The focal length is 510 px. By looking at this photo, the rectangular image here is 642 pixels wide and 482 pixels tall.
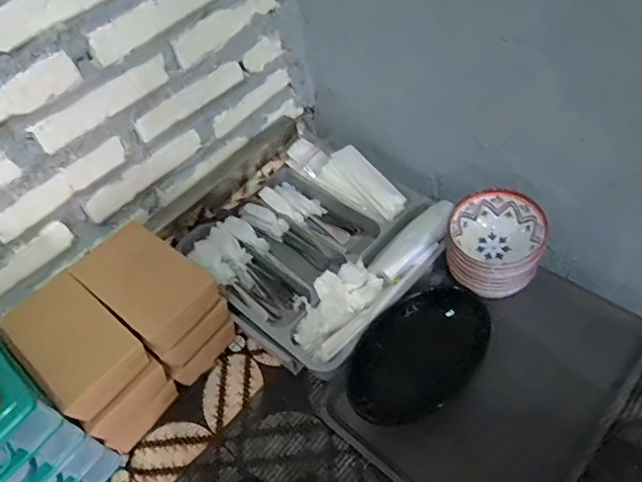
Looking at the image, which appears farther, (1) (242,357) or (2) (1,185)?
(1) (242,357)

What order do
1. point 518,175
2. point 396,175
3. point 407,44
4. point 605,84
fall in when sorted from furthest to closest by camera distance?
1. point 396,175
2. point 518,175
3. point 407,44
4. point 605,84

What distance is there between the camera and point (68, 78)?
0.611 meters

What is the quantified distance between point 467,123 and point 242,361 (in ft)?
1.539

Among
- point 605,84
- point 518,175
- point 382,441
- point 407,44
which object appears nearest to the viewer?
point 605,84

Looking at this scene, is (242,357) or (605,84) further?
(242,357)

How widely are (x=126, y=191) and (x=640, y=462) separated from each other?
74.0 cm

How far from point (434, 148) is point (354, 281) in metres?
0.280

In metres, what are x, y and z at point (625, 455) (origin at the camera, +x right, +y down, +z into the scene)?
(0.352, 0.247, 0.592)

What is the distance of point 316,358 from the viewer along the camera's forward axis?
640 mm

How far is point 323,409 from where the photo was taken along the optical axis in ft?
2.130

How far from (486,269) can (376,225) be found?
0.651 ft

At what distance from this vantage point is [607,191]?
666mm

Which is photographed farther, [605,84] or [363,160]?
[363,160]

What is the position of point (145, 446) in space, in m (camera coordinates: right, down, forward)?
(-0.229, 0.268, 0.668)

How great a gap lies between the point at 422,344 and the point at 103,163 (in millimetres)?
494

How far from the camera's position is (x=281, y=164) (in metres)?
0.878

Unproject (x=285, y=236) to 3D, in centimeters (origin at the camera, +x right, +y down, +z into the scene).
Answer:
(-5.6, -0.7, 82.1)

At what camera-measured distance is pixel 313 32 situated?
31.44 inches

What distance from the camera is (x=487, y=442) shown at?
2.060 ft

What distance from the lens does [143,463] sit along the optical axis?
65.6 centimetres

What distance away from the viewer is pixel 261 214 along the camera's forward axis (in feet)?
2.730

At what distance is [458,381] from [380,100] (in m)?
0.444
